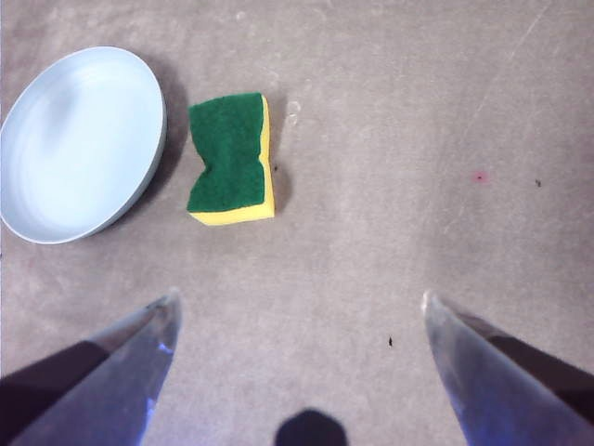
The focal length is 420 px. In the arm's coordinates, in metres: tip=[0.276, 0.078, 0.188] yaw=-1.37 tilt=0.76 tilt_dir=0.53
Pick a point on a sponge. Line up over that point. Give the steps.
Sponge: at (232, 192)
Where the gripper would land: (373, 340)
Error right in the picture ≈ -0.097 m
Error up in the picture ≈ 0.104 m
Picture right, in the arm's axes = (cos(yaw), sin(yaw)) = (cos(-1.37), sin(-1.37)) = (0.199, -0.980)
Picture up, in the arm's axes = (-sin(yaw), cos(yaw)) = (0.980, 0.199)
Move = error right × picture right + error up × picture up = -0.097 × (0.199, -0.980) + 0.104 × (0.980, 0.199) = (0.083, 0.116) m
New position = tip + move = (0.276, 0.078) + (0.083, 0.116) = (0.359, 0.194) m
Length of the move = √(0.083² + 0.116²) = 0.143 m
Lined up before the move (within 0.02 m)? 0.143 ≥ 0.02, so no
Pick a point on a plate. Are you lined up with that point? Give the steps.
Plate: at (83, 135)
Where the gripper would land: (373, 340)
Error right in the picture ≈ -0.279 m
Error up in the picture ≈ 0.198 m
Picture right, in the arm's axes = (cos(yaw), sin(yaw)) = (cos(-1.37), sin(-1.37)) = (0.199, -0.980)
Picture up, in the arm's axes = (-sin(yaw), cos(yaw)) = (0.980, 0.199)
Move = error right × picture right + error up × picture up = -0.279 × (0.199, -0.980) + 0.198 × (0.980, 0.199) = (0.139, 0.313) m
New position = tip + move = (0.276, 0.078) + (0.139, 0.313) = (0.415, 0.391) m
Length of the move = √(0.139² + 0.313²) = 0.342 m
Lined up (within 0.02 m)? 0.342 ≥ 0.02, so no
